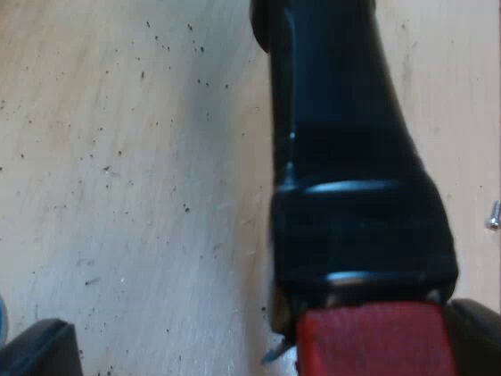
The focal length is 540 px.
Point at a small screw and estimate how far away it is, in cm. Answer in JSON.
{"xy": [493, 222], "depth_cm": 24.2}
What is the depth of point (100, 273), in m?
0.240
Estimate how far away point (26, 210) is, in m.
0.251
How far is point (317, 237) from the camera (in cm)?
9.2
